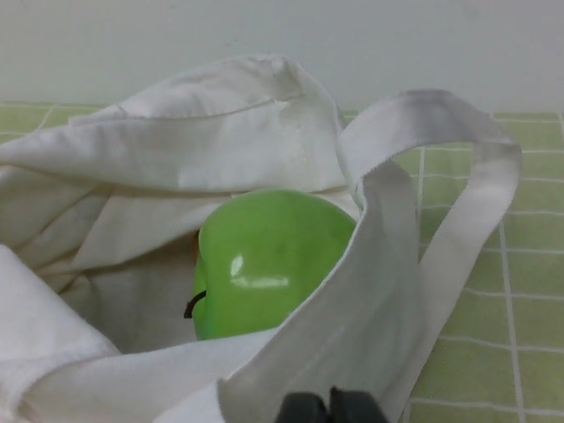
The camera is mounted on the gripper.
[INFO] depth of the spot at pixel (168, 231) (cm): 37.8
[INFO] the spot at pixel (11, 22) or the spot at pixel (38, 323) farther away: spot at pixel (11, 22)
[INFO] the spot at pixel (100, 297) depth from viewpoint (cm): 37.6
[INFO] shallower of the spot at pixel (416, 385) and the spot at pixel (471, 29): spot at pixel (416, 385)
